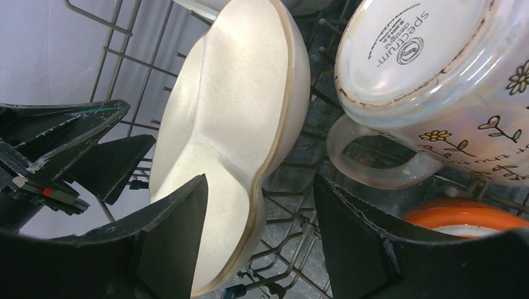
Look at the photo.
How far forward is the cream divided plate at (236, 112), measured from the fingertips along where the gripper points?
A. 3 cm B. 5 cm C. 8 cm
B
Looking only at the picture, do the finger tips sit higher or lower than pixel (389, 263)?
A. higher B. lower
A
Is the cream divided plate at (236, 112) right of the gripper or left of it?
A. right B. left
B
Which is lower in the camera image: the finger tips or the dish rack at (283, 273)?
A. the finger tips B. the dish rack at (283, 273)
B
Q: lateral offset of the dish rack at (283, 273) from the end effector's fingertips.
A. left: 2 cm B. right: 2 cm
B
